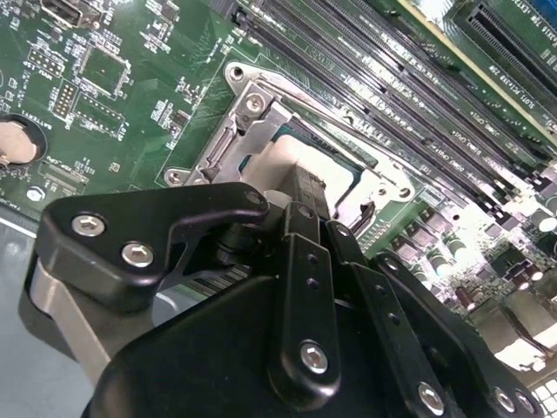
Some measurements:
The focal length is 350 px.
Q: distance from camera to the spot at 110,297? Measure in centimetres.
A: 6.9
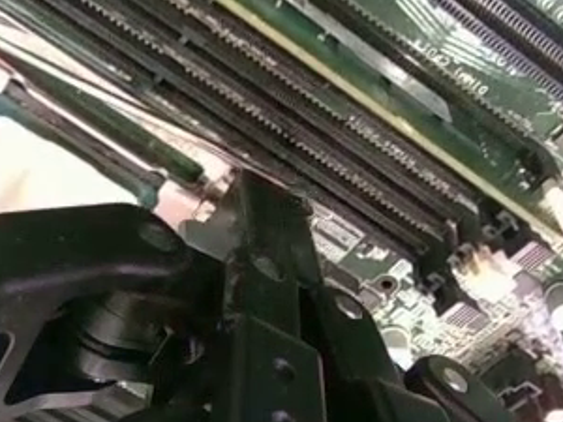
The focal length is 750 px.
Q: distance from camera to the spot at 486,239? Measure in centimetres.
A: 16.3
